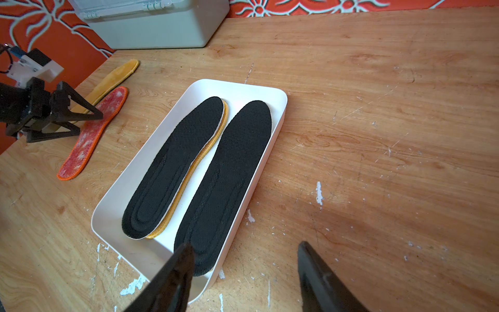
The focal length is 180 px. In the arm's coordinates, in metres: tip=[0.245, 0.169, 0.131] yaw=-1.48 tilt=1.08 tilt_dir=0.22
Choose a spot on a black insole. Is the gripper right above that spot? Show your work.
Black insole: pixel (212, 210)
Where the gripper would land: (269, 266)
Offset right in the image ≈ -0.063 m
Offset up in the image ≈ 0.053 m
Image right, in the arm's axes = (cos(yaw), sin(yaw)) = (cos(-1.48), sin(-1.48)) = (0.091, -0.996)
Image up, in the arm's axes = (-sin(yaw), cos(yaw)) = (0.996, 0.091)
Move = offset right · image right + offset up · image up = -0.063 · (0.091, -0.996) + 0.053 · (0.996, 0.091) = (0.047, 0.068) m
Target = tip + move = (0.245, 0.169) + (0.047, 0.068) = (0.292, 0.237) m
Distance to move = √(0.047² + 0.068²) = 0.083 m
Lined up (within 0.02 m)? 0.083 ≥ 0.02, so no
